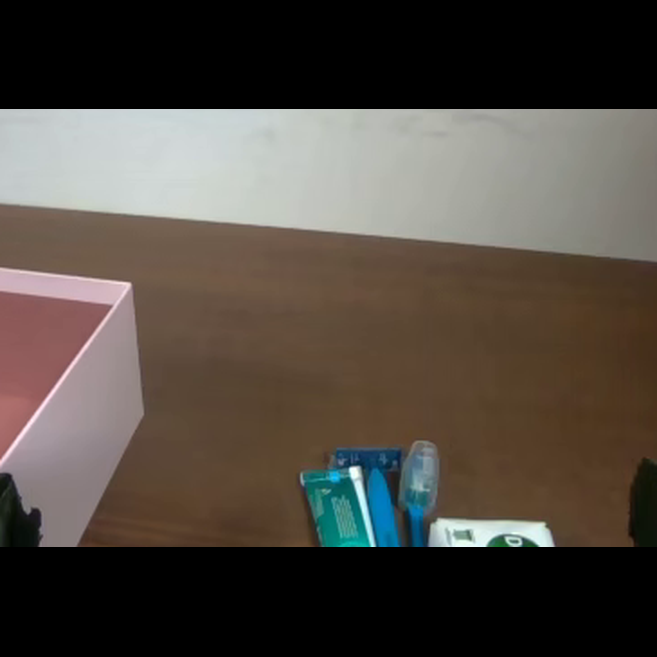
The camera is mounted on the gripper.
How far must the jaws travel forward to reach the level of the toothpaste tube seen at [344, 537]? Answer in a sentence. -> The approach-axis offset between the TCP and the toothpaste tube seen at [344, 537] is 0.129 m.
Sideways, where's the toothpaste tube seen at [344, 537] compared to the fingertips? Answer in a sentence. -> The left/right displacement of the toothpaste tube seen at [344, 537] relative to the tool tip is 0.019 m to the right.
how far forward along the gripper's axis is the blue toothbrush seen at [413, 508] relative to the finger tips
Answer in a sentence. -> Projected onto the approach axis, the distance from the fingertips to the blue toothbrush seen at [413, 508] comes to 0.150 m.
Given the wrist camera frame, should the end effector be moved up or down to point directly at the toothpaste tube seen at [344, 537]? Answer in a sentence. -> In my own camera frame, to point at the toothpaste tube seen at [344, 537] I have to go down.
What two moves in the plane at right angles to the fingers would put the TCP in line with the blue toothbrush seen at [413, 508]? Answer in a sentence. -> Along its own axes, the gripper should go toward the blue toothbrush seen at [413, 508] by 0.055 m to the right and 0.150 m down.
